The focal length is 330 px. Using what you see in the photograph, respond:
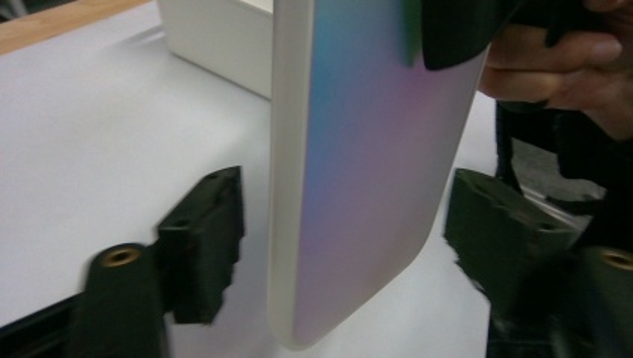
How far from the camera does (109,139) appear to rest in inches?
10.87

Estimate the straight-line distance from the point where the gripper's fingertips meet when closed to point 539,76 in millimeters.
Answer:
123

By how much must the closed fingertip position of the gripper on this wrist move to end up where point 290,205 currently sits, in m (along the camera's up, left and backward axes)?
(0.000, 0.018, 0.014)

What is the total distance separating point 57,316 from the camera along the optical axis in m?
0.06

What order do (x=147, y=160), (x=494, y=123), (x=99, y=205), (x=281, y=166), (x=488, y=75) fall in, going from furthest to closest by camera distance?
(x=494, y=123) → (x=147, y=160) → (x=99, y=205) → (x=488, y=75) → (x=281, y=166)

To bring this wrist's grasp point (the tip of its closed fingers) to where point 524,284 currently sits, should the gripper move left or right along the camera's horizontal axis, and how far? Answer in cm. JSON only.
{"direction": "right", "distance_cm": 3.7}

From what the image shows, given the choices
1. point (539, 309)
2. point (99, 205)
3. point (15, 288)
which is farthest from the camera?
point (99, 205)

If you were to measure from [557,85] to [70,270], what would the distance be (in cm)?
29.4

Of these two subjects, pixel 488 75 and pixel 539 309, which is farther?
pixel 488 75

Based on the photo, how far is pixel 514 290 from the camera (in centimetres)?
7.3

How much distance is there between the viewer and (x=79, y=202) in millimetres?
233

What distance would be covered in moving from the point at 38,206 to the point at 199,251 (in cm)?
23.1

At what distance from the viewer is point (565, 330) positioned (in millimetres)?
66

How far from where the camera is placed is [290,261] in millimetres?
109

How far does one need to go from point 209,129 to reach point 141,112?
67 mm

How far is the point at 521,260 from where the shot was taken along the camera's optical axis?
0.07 metres

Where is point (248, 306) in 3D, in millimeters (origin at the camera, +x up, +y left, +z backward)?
(-81, 43, -206)

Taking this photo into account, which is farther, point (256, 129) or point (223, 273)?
point (256, 129)

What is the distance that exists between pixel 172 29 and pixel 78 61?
104 mm

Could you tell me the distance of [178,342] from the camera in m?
0.19

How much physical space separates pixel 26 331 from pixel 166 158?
0.760ft

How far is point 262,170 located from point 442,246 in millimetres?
163

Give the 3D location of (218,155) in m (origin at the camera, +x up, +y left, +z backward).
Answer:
(0.021, 0.086, -0.285)

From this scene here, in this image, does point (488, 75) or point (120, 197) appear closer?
point (488, 75)

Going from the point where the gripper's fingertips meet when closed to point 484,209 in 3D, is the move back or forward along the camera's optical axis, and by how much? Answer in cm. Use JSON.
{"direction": "back", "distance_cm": 3.1}

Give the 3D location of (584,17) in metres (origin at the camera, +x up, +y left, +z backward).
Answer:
(0.076, -0.126, -0.151)

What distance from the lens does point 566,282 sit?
6.9cm
